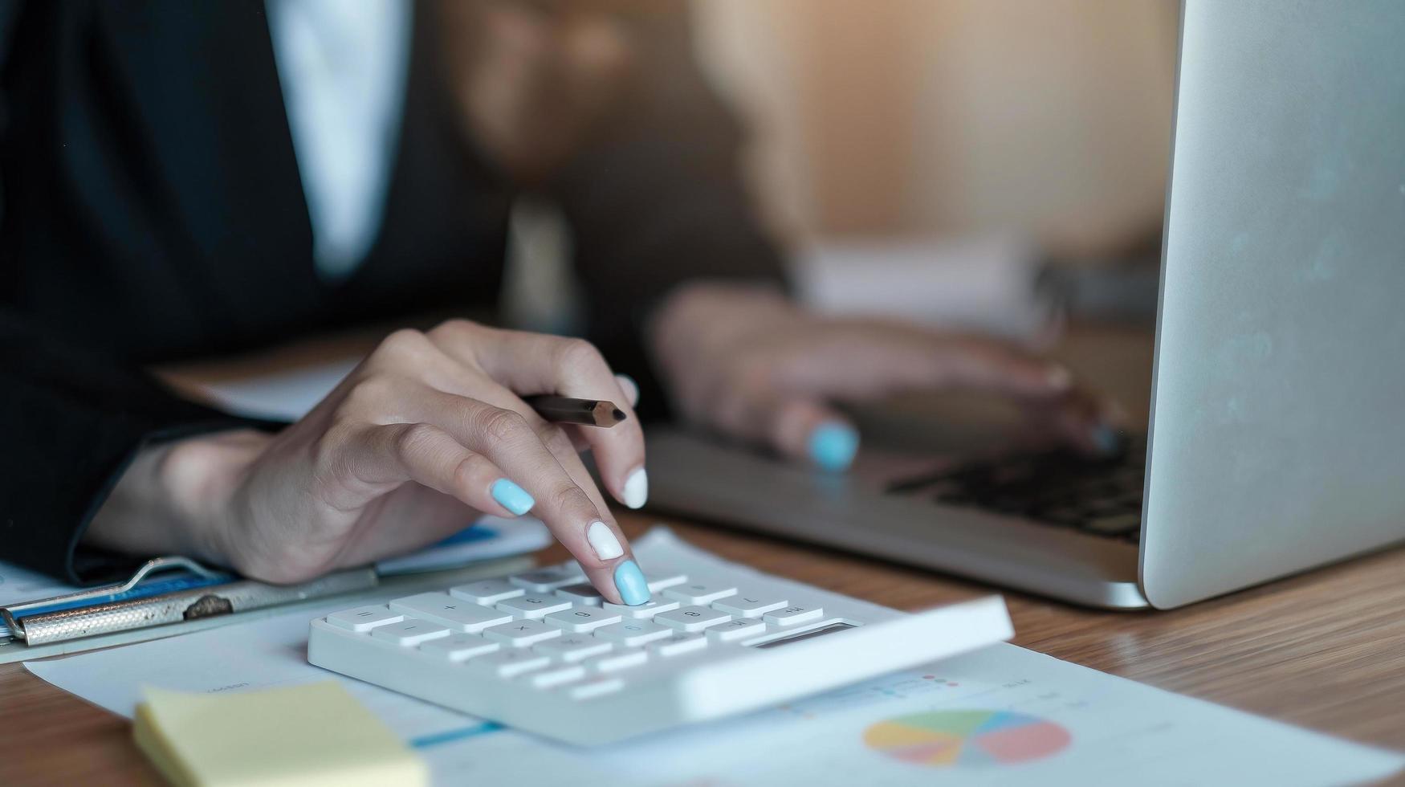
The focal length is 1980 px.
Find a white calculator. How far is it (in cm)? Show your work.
Pixel: (640, 646)
Opposite edges: (308, 658), (1011, 635)
Span in pixels = sqrt((1011 - 308)**2 + (658 - 635)**2) = 703 px
Real span ~ 17.9 cm
Distance = focal length * real span / span in pixels = 1980 * 17.9 / 703 = 50.4 cm
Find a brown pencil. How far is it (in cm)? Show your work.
Pixel: (576, 410)
Opposite edges: (523, 399), (625, 416)
Span in pixels = sqrt((625 - 523)**2 + (416 - 399)**2) = 103 px
Real span ~ 3.0 cm
Distance = focal length * real span / span in pixels = 1980 * 3.0 / 103 = 57.7 cm
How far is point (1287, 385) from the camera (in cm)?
56.5
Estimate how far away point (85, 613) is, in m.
0.56
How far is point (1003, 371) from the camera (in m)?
0.79
